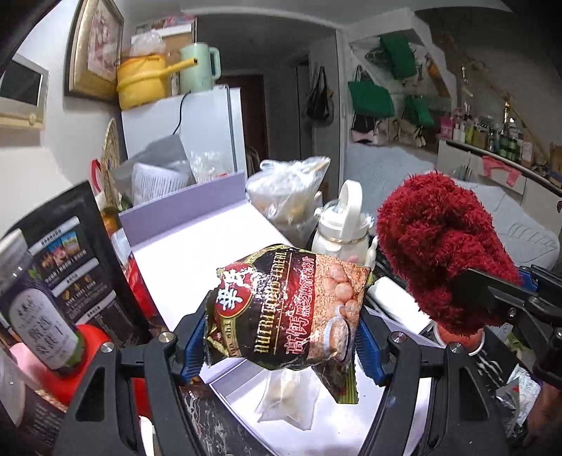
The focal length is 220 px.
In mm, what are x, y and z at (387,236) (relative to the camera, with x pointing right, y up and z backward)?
(59, 0, -109)

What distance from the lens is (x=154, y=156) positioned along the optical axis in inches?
15.03

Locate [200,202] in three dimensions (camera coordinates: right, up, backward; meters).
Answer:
(-0.130, 0.056, -0.330)

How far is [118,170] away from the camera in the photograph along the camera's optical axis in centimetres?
37.6

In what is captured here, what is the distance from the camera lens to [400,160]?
0.71m

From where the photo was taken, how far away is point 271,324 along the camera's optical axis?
7.5 cm

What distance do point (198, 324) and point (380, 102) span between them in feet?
6.79

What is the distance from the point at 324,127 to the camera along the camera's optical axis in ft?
6.74

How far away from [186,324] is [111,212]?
460 mm

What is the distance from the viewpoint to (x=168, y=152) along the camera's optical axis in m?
0.39

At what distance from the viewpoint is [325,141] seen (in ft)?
7.01

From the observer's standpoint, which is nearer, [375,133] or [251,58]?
[375,133]

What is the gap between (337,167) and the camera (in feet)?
6.72

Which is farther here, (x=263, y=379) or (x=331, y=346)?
(x=263, y=379)

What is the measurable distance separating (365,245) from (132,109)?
93.2 centimetres

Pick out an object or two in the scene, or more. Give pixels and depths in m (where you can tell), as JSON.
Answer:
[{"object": "small clear packet", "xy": [288, 400]}, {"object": "dark snack bag", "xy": [292, 309], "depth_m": 0.079}, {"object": "plastic bag", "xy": [288, 196], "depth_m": 0.386}, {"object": "yarn ball", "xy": [436, 253], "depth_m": 0.090}, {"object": "black pouch", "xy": [74, 260]}]

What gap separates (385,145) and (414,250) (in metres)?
2.30

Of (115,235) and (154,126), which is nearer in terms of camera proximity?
(115,235)
